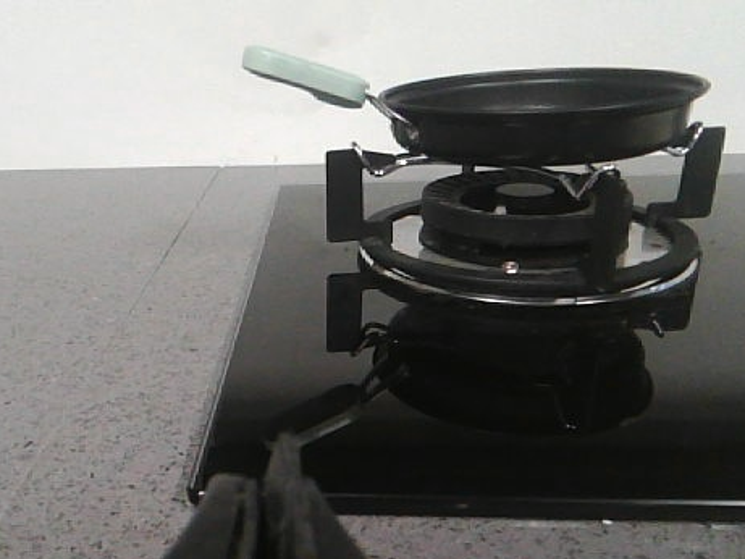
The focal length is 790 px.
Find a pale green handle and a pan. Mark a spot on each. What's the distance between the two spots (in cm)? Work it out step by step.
Pale green handle: pixel (328, 84), depth ≈ 38.5 cm
Pan: pixel (605, 125), depth ≈ 35.5 cm
Difference in the image plane ≈ 12.4 cm
Depth difference = 38.5 - 35.5 = 3.0 cm
Total distance = √(difference in the image plane² + depth difference²) = √(12.4² + 3.0²) = 12.8 cm
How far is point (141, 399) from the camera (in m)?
0.318
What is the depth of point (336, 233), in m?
0.436
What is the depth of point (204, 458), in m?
0.273
